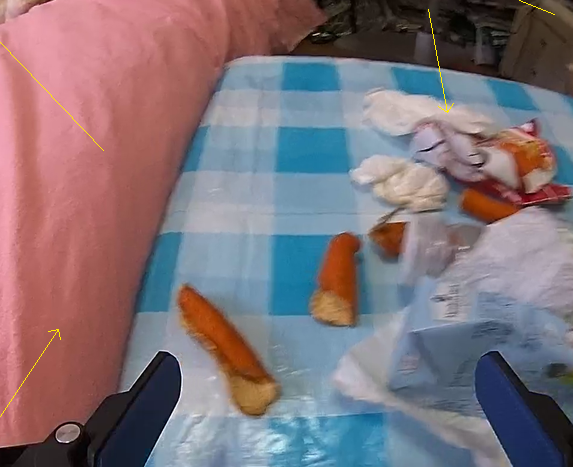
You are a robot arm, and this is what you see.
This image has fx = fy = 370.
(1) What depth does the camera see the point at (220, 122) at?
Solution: 29.3 cm
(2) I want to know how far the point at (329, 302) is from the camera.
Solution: 19.0 cm
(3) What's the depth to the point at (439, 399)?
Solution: 14.4 cm
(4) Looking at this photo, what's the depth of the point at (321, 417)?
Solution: 15.9 cm
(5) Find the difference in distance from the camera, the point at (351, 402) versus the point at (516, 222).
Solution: 2.5 cm
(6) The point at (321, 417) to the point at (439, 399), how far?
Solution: 5.6 cm
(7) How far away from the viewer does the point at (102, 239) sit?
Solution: 19.3 cm
